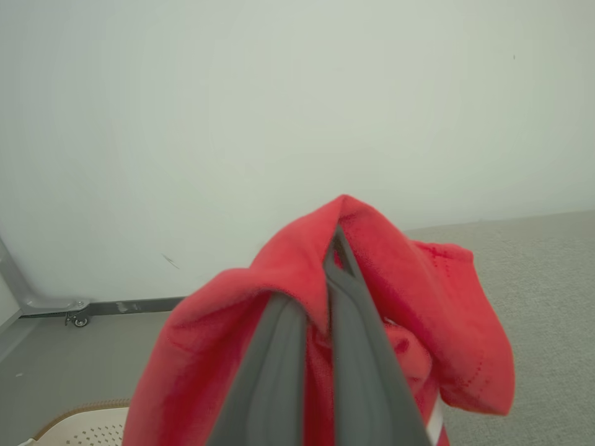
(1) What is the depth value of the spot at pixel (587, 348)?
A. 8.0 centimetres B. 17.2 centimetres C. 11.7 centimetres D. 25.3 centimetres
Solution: D
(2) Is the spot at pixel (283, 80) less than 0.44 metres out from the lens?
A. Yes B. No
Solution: B
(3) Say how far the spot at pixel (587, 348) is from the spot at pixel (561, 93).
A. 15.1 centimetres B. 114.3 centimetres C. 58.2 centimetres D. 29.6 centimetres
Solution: C
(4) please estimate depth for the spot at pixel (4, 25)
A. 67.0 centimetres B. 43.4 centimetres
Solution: A
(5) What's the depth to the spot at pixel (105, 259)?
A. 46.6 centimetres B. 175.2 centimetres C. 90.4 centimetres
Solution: C
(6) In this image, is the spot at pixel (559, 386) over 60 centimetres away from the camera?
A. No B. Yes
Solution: A
